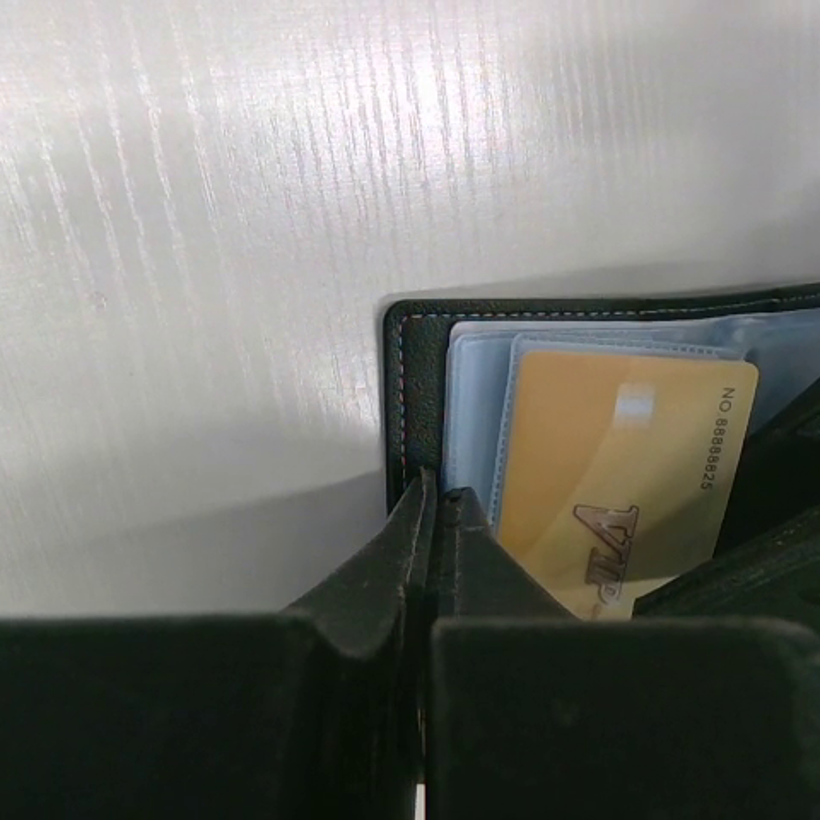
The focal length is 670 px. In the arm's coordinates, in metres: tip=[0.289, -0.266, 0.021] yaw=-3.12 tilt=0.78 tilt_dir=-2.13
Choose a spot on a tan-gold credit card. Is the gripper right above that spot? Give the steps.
Tan-gold credit card: pixel (624, 443)
Spot straight below the gripper: (439, 494)
Error right in the image ≈ 0.033 m
Error up in the image ≈ 0.014 m
Image right, in the arm's axes = (cos(yaw), sin(yaw)) = (cos(-3.12), sin(-3.12)) = (-1.000, -0.022)
Image up, in the arm's axes = (-sin(yaw), cos(yaw)) = (0.022, -1.000)
Move = error right * image right + error up * image up = 0.033 * (-1.000, -0.022) + 0.014 * (0.022, -1.000) = (-0.033, -0.015) m
New position = tip + move = (0.289, -0.266) + (-0.033, -0.015) = (0.256, -0.281) m
Distance to move = sqrt((-0.033)^2 + (-0.015)^2) = 0.036 m
Lined up (within 0.02 m)? 0.036 >= 0.02, so no
